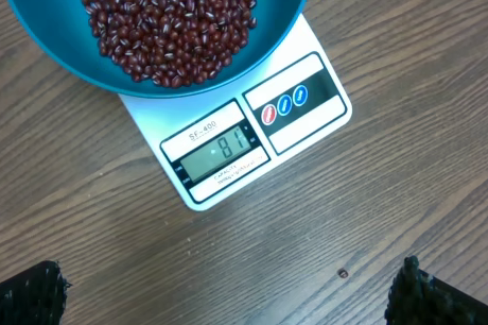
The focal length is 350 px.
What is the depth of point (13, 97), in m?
0.27
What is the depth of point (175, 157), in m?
0.26
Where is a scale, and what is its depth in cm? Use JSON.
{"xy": [226, 133], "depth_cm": 26.3}
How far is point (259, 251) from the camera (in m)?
0.28
